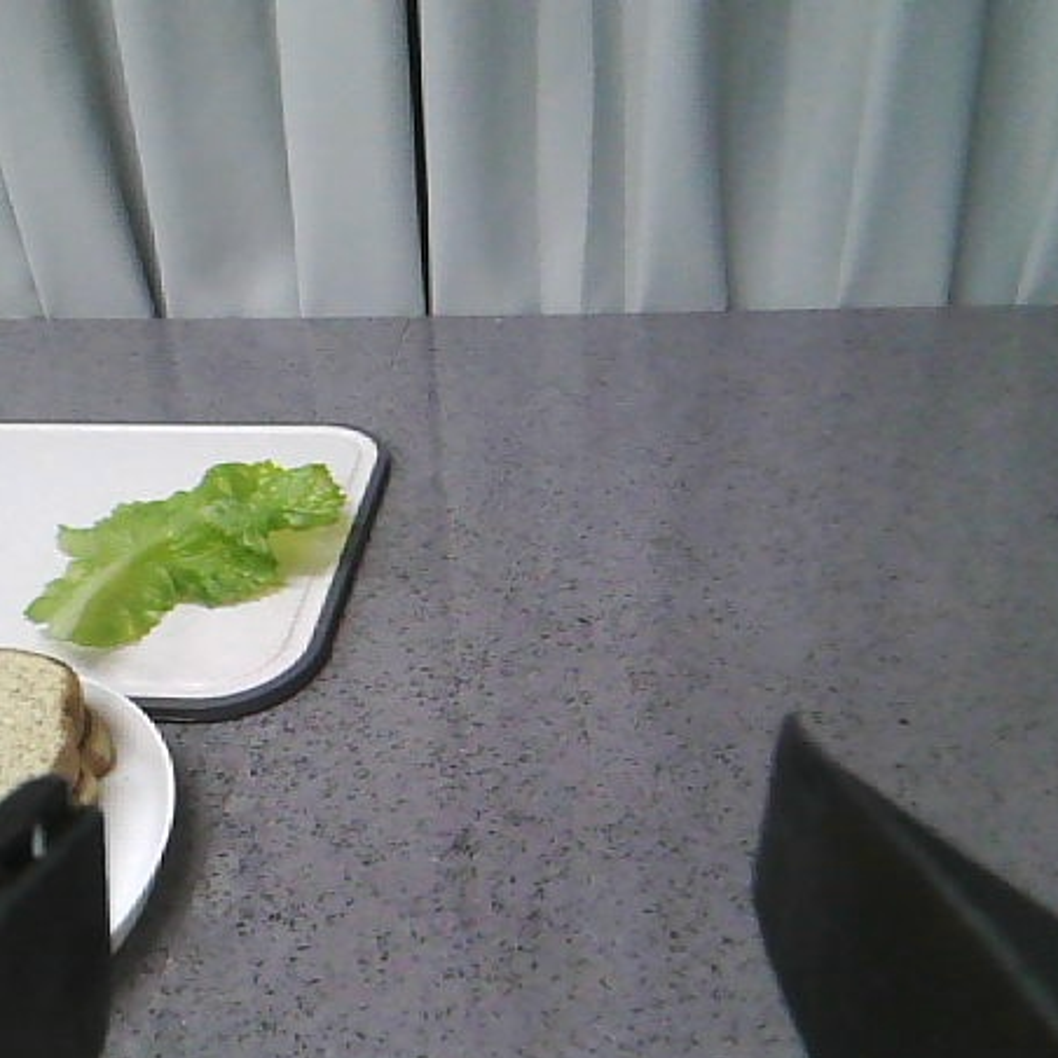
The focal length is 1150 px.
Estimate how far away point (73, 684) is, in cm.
40.3
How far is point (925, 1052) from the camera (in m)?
0.083
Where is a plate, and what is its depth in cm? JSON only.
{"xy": [136, 801], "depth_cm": 38.6}
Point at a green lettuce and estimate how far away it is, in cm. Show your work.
Location: (193, 548)
Opposite edges: (26, 615), (341, 489)
Apparent size = sqrt((341 - 26)^2 + (615 - 489)^2) = 339 px
Actual size: about 15.0 cm
Depth = focal length * actual size / apparent size = 1150 * 15.0 / 339 = 50.9 cm
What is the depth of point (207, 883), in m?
0.372
